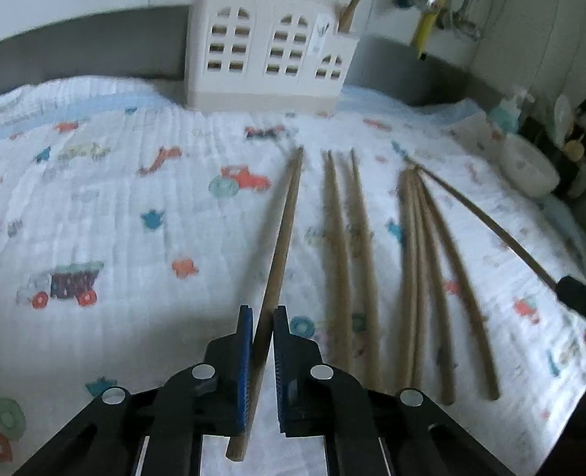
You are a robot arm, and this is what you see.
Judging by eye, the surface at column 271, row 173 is 22.4 cm from the camera.
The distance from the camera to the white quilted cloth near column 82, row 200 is 16.2 cm.
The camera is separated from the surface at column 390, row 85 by 45.5 cm.
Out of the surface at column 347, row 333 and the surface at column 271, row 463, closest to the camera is the surface at column 271, row 463.
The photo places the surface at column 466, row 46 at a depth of 45.2 cm.
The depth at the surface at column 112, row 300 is 12.6 cm.
